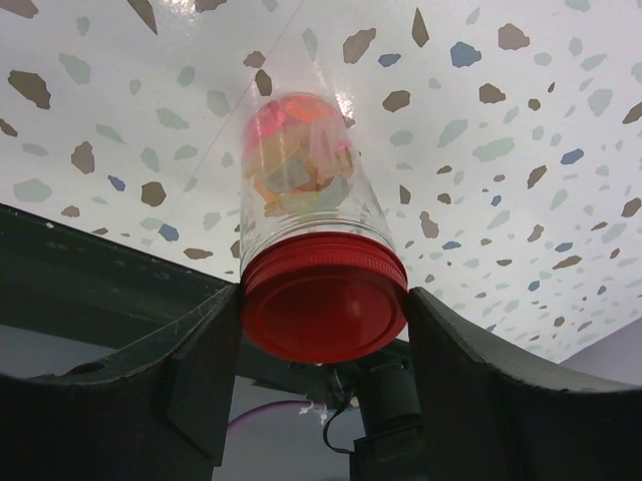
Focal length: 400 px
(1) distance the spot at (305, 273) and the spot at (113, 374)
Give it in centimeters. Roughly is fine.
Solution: 6 centimeters
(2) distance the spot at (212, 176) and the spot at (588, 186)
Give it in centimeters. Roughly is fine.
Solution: 27 centimeters
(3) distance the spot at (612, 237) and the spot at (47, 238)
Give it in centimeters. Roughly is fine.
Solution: 44 centimeters
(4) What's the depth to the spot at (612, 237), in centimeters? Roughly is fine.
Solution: 34 centimeters
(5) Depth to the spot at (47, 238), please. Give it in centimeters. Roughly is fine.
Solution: 25 centimeters
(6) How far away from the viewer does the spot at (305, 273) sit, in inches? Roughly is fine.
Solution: 5 inches
